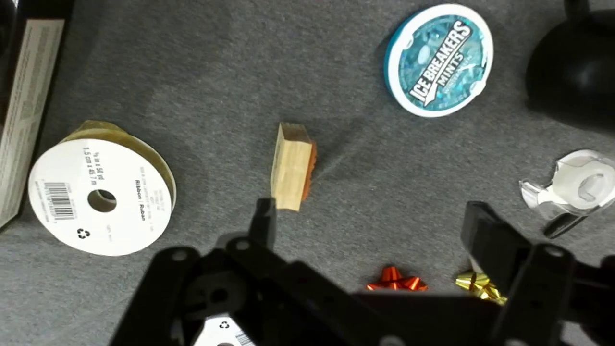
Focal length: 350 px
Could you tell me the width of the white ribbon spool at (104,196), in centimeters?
About 10.3 centimeters.
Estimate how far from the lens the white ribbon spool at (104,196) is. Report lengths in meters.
I'd say 0.272 meters.
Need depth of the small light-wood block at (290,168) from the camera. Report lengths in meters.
Approximately 0.238 meters.
